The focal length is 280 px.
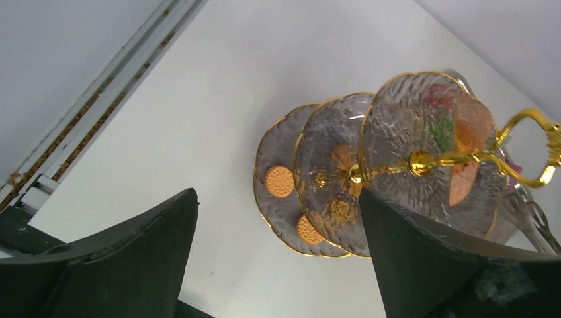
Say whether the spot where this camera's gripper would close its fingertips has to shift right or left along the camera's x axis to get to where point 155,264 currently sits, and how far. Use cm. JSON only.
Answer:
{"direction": "left", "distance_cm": 4.2}

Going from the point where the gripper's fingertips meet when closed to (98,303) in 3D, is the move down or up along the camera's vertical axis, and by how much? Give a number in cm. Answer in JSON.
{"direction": "down", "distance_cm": 1.7}

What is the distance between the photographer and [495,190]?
255mm

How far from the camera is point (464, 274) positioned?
0.214 feet

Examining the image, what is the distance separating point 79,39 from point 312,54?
0.348 m

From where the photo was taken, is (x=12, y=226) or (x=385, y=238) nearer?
(x=385, y=238)

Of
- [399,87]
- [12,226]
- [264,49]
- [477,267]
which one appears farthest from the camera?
[264,49]

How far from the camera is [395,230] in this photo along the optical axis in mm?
104

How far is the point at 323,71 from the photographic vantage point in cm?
50.6

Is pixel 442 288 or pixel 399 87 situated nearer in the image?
pixel 442 288

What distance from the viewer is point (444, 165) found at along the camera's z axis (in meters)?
0.240

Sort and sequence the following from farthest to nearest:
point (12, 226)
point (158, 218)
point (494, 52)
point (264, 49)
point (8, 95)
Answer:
point (494, 52), point (264, 49), point (12, 226), point (8, 95), point (158, 218)

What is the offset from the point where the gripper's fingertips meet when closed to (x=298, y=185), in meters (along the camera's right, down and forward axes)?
(0.019, 0.010, 0.159)

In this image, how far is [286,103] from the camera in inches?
18.70

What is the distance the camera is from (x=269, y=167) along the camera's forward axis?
1.436ft

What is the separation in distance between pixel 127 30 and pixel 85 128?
0.550 ft

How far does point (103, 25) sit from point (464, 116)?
0.456 meters

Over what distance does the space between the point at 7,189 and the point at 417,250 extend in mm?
504

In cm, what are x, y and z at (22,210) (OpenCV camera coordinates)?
(-33.1, 6.4, 35.9)

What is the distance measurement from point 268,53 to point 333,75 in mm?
121

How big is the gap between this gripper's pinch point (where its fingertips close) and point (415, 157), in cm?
16.2

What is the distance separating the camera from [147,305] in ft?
0.303

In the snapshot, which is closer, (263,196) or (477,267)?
(477,267)

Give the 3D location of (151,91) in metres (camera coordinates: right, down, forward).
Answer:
(-0.190, -0.100, 0.414)

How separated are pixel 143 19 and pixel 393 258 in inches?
20.45

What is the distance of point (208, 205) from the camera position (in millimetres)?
414

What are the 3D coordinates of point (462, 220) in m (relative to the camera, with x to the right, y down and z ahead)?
(0.159, 0.054, 0.249)
